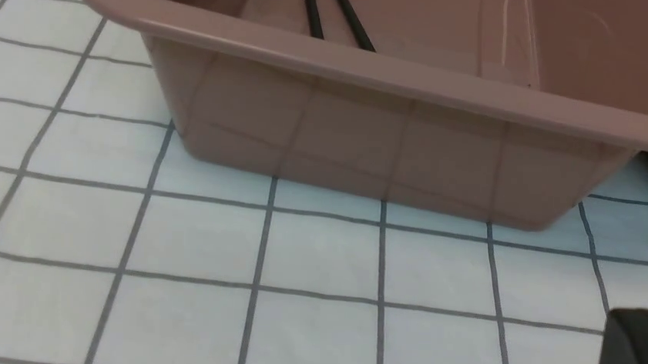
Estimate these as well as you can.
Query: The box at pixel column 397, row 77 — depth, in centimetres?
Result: 21.9 centimeters.
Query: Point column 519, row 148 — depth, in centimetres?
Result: 24.9 centimeters.
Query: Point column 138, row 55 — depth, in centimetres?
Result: 34.7 centimeters.
